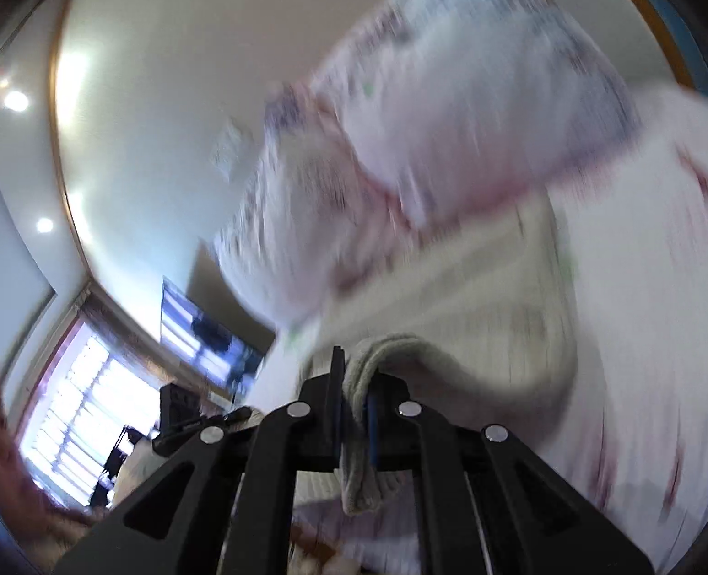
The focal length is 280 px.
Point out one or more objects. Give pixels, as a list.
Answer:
- television [204,335]

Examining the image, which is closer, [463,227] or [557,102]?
[557,102]

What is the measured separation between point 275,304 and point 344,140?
0.433 m

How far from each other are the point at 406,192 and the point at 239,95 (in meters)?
0.472

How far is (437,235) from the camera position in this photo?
0.450m

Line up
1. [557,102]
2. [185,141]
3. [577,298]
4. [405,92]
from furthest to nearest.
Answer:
[185,141] > [405,92] > [557,102] > [577,298]

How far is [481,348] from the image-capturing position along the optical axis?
24.0 cm

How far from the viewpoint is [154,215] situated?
95.0 centimetres

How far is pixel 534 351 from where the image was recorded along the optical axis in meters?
0.184

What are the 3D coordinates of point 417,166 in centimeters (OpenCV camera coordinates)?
(8.8, -16.8, 35.8)

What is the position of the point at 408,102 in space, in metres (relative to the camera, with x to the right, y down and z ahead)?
(0.071, -0.243, 0.307)

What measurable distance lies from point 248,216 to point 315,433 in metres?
0.641

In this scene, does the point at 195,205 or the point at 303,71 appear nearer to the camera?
the point at 303,71

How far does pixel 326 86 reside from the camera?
1.263 feet

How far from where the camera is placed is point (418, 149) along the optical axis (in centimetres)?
34.0

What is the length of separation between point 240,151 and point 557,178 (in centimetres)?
69.0

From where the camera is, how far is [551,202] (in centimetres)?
28.0

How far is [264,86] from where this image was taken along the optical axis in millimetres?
472
